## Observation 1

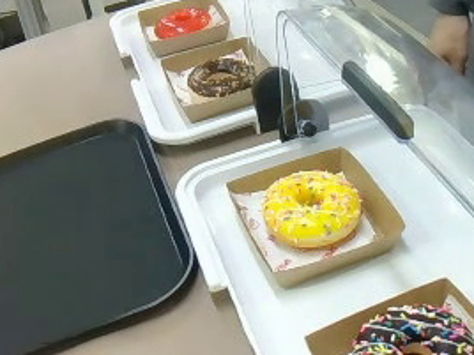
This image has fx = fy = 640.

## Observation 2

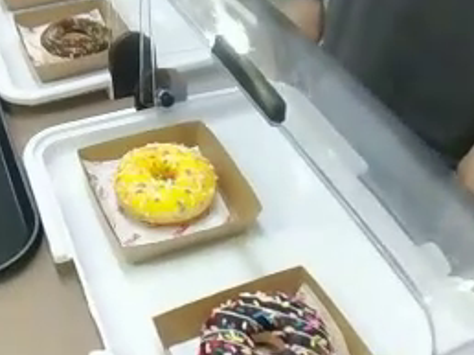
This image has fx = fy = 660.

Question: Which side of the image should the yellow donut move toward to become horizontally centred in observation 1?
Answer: Left

